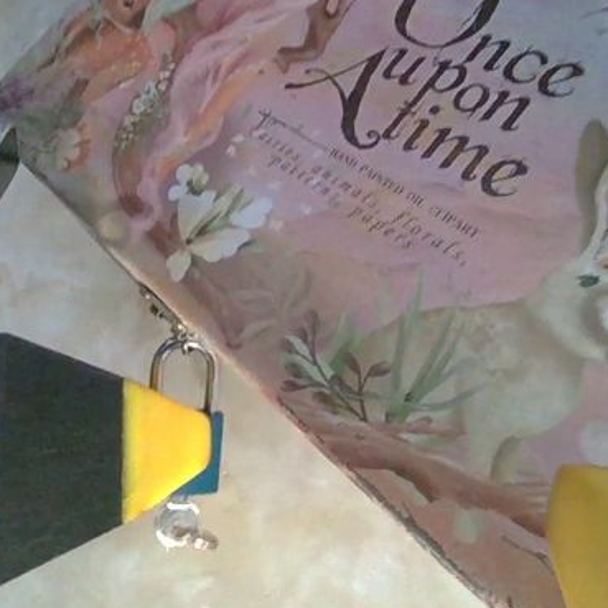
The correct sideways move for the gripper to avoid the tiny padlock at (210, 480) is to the right.
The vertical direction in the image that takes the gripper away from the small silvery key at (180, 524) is up.
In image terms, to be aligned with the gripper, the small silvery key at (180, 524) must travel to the right.
